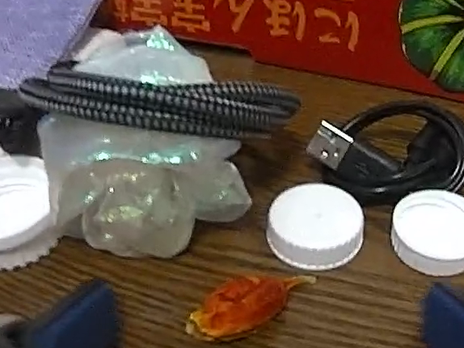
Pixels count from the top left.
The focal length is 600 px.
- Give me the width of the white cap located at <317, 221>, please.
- 0.028 m wide.
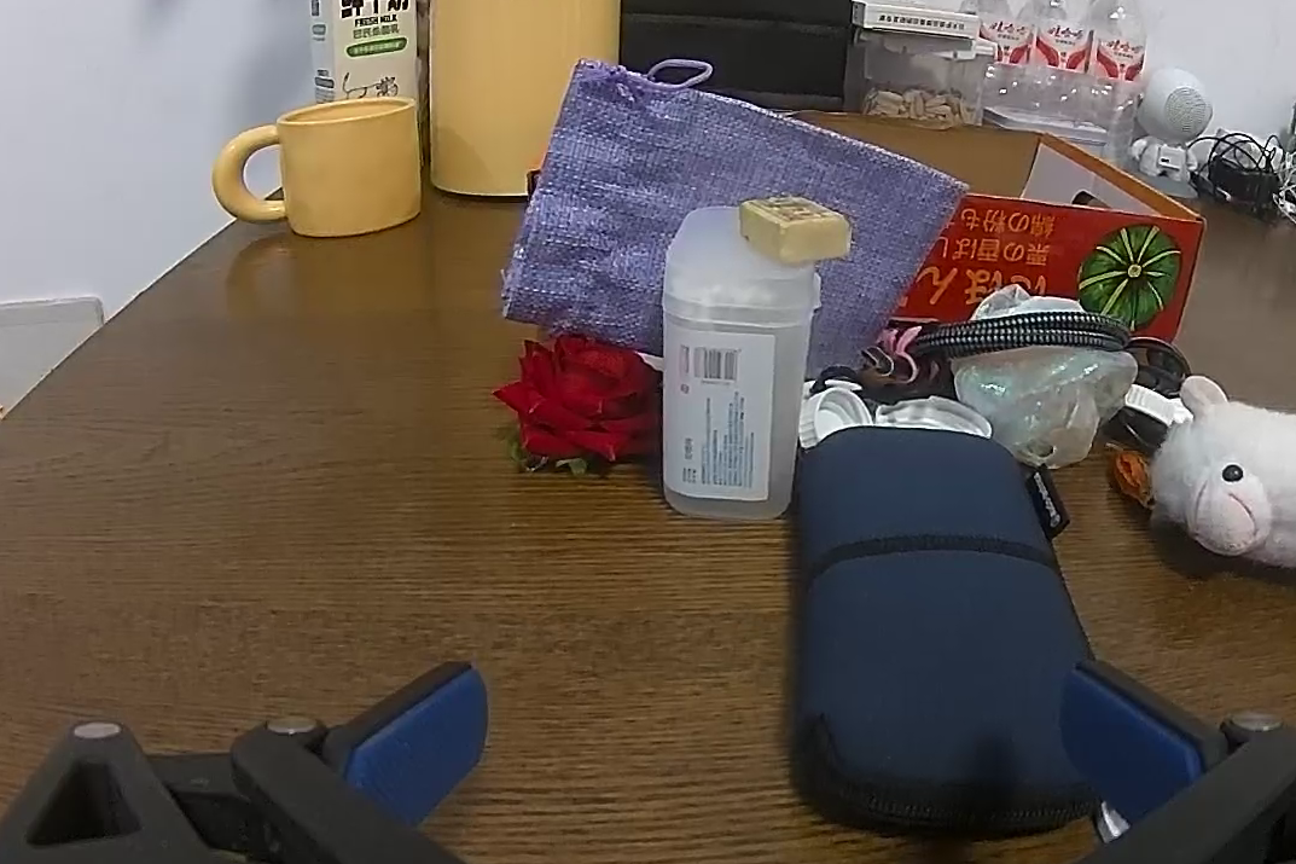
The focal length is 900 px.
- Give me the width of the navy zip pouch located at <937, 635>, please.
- 0.069 m wide.
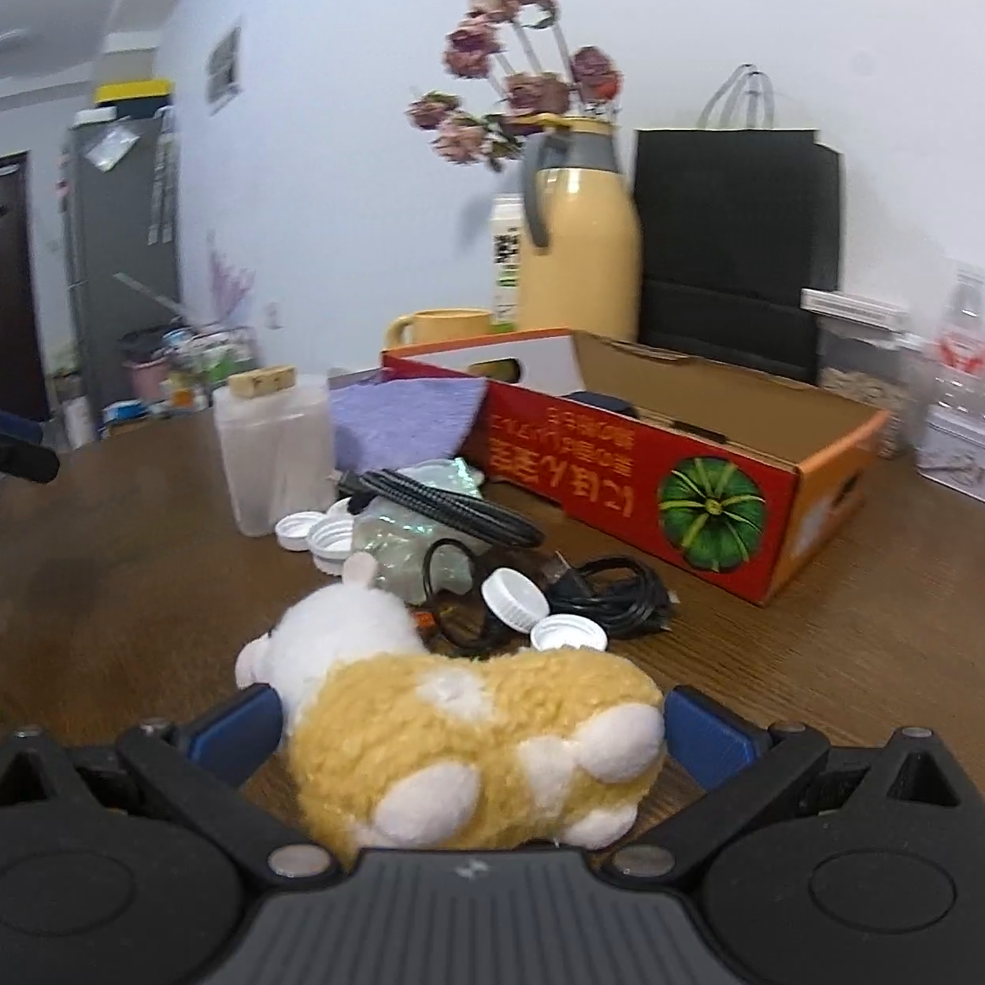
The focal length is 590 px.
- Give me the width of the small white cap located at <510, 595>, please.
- 0.027 m wide.
